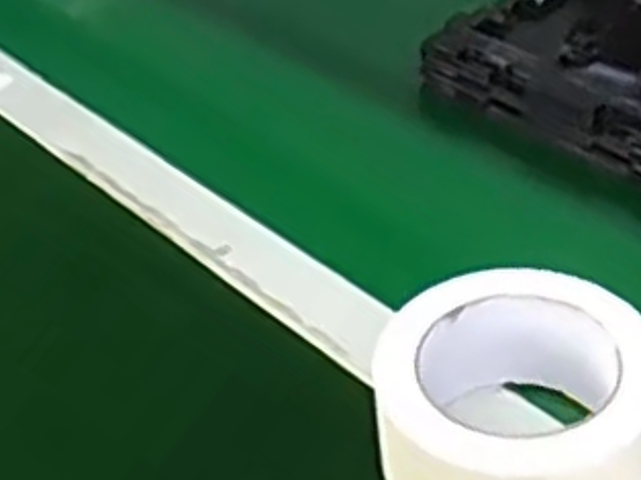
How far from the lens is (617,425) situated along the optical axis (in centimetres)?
44.2

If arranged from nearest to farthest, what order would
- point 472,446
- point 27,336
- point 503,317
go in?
point 472,446 → point 503,317 → point 27,336

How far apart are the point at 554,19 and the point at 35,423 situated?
16.20 inches

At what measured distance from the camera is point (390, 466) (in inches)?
19.25

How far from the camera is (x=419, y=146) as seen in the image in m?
1.179

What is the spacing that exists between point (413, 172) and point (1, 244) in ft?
2.107

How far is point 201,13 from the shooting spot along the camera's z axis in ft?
3.880

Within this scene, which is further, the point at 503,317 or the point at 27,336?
the point at 27,336

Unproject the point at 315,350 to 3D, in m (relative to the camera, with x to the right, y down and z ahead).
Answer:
(-0.002, 0.053, 0.570)

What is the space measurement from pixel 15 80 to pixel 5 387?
308 mm

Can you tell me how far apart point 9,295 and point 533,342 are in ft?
0.869

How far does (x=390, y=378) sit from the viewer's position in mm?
467

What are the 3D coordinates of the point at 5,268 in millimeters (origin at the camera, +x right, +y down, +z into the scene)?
(-160, 15, 607)

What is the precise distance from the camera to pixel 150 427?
566 mm

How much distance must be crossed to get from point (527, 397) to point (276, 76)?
28.27 inches

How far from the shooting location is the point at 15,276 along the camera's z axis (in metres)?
0.605

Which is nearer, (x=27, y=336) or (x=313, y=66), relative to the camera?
(x=27, y=336)

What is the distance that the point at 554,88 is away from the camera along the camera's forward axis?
0.686m

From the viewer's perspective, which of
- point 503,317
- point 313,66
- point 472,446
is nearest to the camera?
point 472,446

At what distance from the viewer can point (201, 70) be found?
122.4cm

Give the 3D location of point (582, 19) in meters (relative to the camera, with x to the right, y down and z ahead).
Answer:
(0.166, -0.140, 0.755)

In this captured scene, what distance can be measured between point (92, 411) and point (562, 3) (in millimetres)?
408
